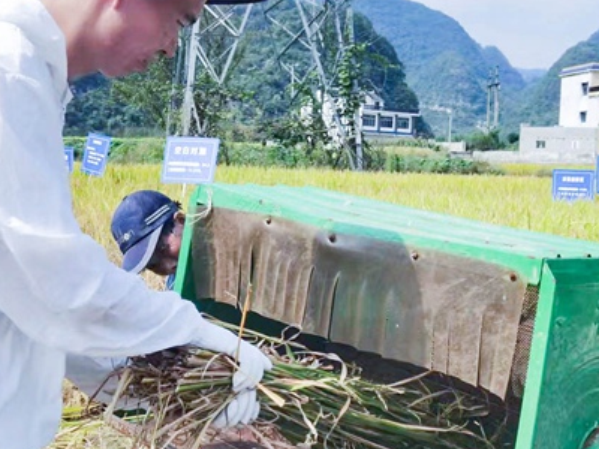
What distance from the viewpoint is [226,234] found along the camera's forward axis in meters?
2.10

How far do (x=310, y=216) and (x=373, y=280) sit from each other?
8.3 inches

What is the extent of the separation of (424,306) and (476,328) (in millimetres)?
134

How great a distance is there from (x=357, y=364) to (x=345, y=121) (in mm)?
15756

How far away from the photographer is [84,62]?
1.30 m

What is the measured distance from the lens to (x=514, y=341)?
1.54m

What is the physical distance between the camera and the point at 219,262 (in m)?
2.15

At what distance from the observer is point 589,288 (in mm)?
1534

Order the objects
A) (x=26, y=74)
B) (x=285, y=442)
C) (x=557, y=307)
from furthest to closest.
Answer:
(x=285, y=442) → (x=557, y=307) → (x=26, y=74)

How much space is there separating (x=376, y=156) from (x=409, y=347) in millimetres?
18073

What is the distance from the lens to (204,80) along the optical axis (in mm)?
17064

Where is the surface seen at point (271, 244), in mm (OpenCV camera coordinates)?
(-65, 48, 1974)

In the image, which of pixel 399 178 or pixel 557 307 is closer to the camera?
pixel 557 307

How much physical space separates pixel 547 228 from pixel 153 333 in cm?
457

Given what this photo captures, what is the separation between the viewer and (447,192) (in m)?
8.74

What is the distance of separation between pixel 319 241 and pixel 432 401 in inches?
17.7

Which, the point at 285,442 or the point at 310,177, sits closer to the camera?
the point at 285,442

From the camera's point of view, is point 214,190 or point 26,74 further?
point 214,190

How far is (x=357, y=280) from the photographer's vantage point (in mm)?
1834

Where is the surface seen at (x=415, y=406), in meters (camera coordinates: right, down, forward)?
(0.26, 0.41, 1.87)

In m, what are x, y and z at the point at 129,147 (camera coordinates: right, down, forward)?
(-4.04, -1.82, 20.13)

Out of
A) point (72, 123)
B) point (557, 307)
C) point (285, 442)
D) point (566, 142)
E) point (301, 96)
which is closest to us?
point (557, 307)

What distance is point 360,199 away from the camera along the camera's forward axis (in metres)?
2.35
